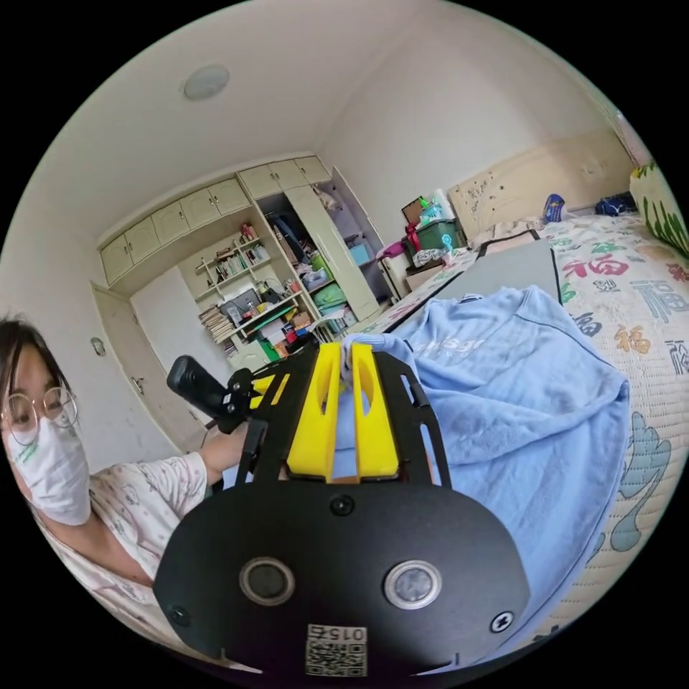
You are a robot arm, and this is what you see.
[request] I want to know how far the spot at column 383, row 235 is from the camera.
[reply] About 9.9 feet
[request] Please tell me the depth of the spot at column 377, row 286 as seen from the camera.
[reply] About 11.8 feet
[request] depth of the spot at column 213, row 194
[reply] About 7.4 feet
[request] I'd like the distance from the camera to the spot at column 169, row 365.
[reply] About 8.7 feet
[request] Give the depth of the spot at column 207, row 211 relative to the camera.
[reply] About 7.5 feet
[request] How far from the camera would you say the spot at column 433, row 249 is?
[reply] About 6.8 feet
